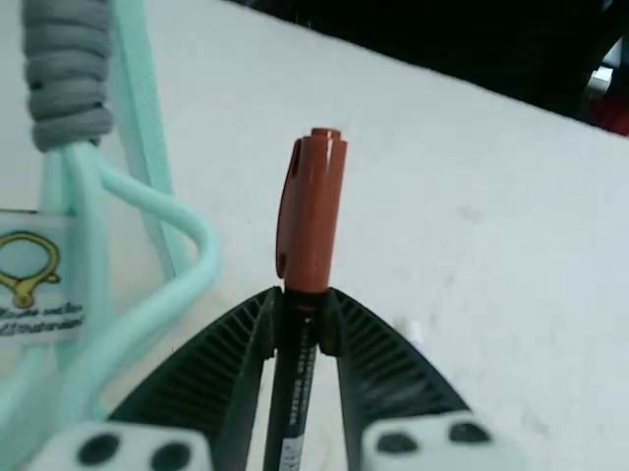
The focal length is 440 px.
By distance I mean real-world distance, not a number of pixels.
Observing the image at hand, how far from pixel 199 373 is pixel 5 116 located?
330mm

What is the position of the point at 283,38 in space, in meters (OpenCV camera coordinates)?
(-0.037, -0.180, 0.404)

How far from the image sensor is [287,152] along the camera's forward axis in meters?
0.333

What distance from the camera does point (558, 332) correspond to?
0.275 metres

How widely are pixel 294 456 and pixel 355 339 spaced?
0.054m

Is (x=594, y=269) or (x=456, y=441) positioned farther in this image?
(x=594, y=269)

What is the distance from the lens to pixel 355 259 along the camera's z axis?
0.944 feet

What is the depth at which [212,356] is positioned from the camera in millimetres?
101

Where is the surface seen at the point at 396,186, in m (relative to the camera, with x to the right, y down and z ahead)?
(0.054, -0.036, 0.326)

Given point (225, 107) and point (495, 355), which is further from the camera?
point (225, 107)

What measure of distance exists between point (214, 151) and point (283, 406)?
23.4cm

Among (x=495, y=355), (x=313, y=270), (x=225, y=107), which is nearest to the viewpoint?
(x=313, y=270)

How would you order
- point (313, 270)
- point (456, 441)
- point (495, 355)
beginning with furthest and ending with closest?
point (495, 355) > point (313, 270) > point (456, 441)

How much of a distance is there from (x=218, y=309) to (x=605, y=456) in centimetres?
22.7

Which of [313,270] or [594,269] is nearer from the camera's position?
[313,270]

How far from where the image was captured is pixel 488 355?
0.261m

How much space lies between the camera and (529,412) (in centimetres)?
24.5

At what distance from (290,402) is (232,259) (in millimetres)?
158

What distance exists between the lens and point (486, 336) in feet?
0.879

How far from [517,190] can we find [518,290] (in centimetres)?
8.7

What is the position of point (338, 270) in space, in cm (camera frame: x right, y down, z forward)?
(0.9, 2.2, 28.2)

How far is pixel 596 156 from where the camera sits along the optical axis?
365 millimetres

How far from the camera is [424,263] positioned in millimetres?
292
